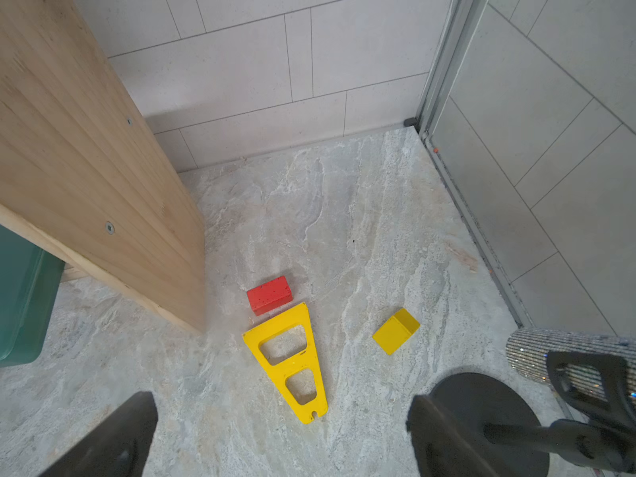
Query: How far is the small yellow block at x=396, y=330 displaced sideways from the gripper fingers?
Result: Roughly 14.2cm to the right for the small yellow block at x=396, y=330.
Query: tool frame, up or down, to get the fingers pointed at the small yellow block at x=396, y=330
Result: To aim directly at the small yellow block at x=396, y=330, the end effector must shift, in its own frame, down.
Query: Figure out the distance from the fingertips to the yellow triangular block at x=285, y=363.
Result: It measures 26.0cm.
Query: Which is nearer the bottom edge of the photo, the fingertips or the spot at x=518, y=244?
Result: The fingertips are nearer the bottom of the photo than the spot at x=518, y=244.
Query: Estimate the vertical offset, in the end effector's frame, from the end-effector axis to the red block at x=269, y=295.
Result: The gripper's vertical error to the red block at x=269, y=295, expressed in its own frame, is 12.6cm down.
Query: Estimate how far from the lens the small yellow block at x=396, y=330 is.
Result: Its depth is about 33.3cm.
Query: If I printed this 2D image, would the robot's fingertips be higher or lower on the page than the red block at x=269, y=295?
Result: The robot's fingertips are lower in the 2D image.
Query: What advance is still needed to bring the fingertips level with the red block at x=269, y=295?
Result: Roughly 24.4cm ahead of the tips.
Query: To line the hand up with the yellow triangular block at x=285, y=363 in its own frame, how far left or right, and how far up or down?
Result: Aligning the claw with the yellow triangular block at x=285, y=363 in the end effector's frame takes 0.4cm to the right and 18.3cm down.
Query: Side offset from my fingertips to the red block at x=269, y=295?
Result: My estimate is 1.7cm to the left.
